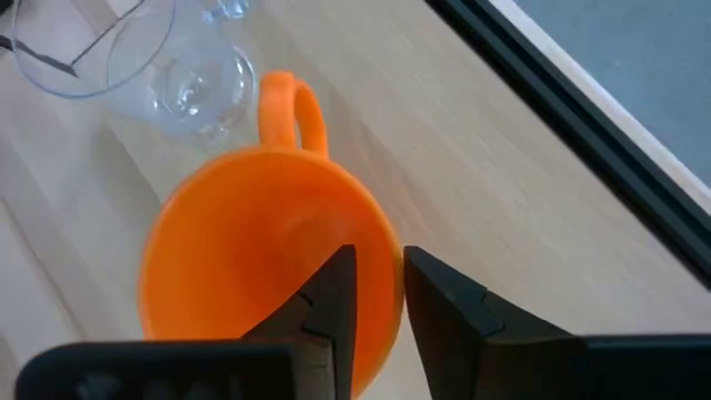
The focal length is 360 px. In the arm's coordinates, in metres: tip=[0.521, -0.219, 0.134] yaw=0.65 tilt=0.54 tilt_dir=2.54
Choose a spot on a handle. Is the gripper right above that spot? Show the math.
Handle: pixel (287, 98)
Where the gripper would land: (389, 259)
Gap right in the image ≈ -0.034 m
Gap up in the image ≈ 0.055 m
Image right, in the arm's axes = (cos(yaw), sin(yaw)) = (cos(0.65), sin(0.65)) = (0.796, 0.605)
Image up, in the arm's axes = (-sin(yaw), cos(yaw)) = (-0.605, 0.796)
Move = gap right × image right + gap up × image up = -0.034 × (0.796, 0.605) + 0.055 × (-0.605, 0.796) = (-0.060, 0.023) m
New position = tip + move = (0.521, -0.219) + (-0.060, 0.023) = (0.461, -0.196) m
Length of the move = √((-0.060)² + 0.023²) = 0.064 m
Lined up (within 0.02 m)? 0.064 ≥ 0.02, so no
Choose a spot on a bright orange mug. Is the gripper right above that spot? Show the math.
Bright orange mug: pixel (262, 215)
Where the gripper would land: (389, 259)
Gap right in the image ≈ -0.047 m
Gap up in the image ≈ 0.016 m
Image right, in the arm's axes = (cos(yaw), sin(yaw)) = (cos(0.65), sin(0.65)) = (0.796, 0.605)
Image up, in the arm's axes = (-sin(yaw), cos(yaw)) = (-0.605, 0.796)
Move = gap right × image right + gap up × image up = -0.047 × (0.796, 0.605) + 0.016 × (-0.605, 0.796) = (-0.047, -0.016) m
New position = tip + move = (0.521, -0.219) + (-0.047, -0.016) = (0.474, -0.235) m
Length of the move = √((-0.047)² + (-0.016)²) = 0.050 m
Lined up (within 0.02 m)? 0.050 ≥ 0.02, so no
